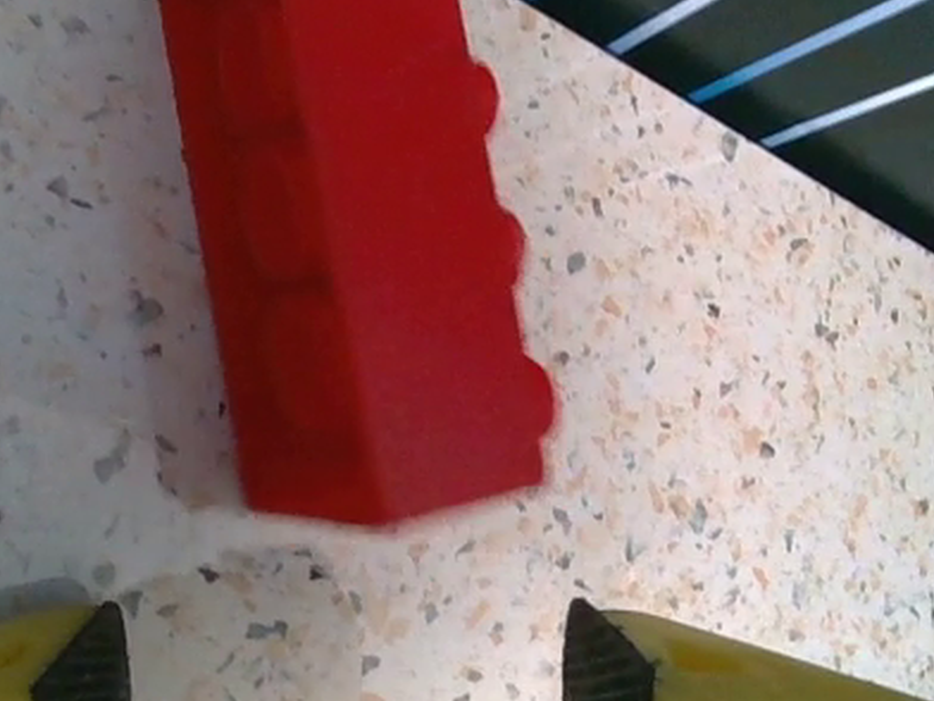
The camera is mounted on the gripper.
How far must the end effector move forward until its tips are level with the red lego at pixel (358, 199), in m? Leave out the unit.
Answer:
0.017
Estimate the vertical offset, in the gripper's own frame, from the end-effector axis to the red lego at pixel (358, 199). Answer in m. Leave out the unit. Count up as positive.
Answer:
0.042
